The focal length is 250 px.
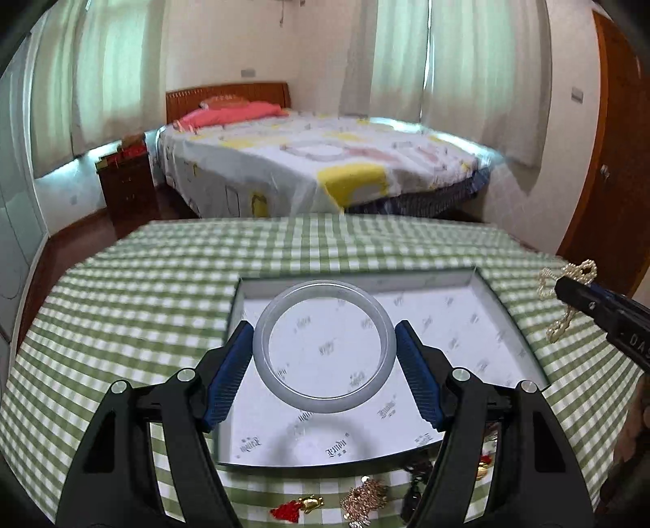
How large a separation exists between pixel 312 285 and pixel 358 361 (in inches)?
5.81

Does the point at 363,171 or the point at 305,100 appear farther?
the point at 305,100

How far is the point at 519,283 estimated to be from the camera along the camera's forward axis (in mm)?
358

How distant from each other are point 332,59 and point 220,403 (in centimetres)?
262.5

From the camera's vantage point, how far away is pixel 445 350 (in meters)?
0.254

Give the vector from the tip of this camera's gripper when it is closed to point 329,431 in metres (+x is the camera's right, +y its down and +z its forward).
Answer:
(0.004, 0.114, 0.052)

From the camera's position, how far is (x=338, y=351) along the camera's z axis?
255 mm

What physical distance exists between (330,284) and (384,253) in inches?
10.58

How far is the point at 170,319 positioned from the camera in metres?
0.270

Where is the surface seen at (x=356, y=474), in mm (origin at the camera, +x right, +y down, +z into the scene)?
(26, 176, 151)

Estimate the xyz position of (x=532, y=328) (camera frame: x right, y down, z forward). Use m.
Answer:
(0.315, 0.101, 0.274)

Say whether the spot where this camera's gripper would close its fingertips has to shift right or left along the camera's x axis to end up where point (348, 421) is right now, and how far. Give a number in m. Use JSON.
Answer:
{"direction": "right", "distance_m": 0.021}

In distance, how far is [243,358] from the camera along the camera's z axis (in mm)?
101

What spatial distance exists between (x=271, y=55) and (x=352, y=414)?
3063mm

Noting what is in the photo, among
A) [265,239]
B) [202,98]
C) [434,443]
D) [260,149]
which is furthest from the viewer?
[202,98]

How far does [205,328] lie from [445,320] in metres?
0.299

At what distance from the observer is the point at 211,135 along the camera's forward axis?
3.789 ft

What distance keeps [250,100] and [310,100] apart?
0.626 m

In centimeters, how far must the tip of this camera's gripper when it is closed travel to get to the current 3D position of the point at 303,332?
15.1

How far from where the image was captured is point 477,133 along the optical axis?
1.213 m

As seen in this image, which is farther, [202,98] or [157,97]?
[202,98]

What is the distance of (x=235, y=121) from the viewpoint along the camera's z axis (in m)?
1.645

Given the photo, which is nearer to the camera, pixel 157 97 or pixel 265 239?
pixel 265 239

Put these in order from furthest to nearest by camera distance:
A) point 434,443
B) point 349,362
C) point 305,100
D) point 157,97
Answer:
1. point 305,100
2. point 157,97
3. point 349,362
4. point 434,443

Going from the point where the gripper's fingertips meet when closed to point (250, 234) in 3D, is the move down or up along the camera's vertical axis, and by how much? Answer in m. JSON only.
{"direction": "up", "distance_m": 0.084}

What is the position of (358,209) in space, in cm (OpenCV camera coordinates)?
(8.0, -12.7, 59.4)

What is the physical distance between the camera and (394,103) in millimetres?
1540
